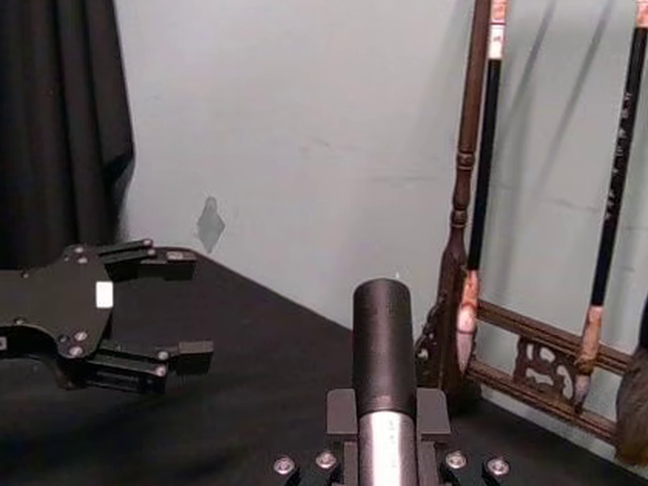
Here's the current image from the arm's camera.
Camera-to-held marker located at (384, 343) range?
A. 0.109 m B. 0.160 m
B

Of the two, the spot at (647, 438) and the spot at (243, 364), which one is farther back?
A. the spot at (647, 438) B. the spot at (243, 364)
B

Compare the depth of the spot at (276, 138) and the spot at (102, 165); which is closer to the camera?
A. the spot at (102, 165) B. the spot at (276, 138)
B

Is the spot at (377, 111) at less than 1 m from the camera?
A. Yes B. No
A

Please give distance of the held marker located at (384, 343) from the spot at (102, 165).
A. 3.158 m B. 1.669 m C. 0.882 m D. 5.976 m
C

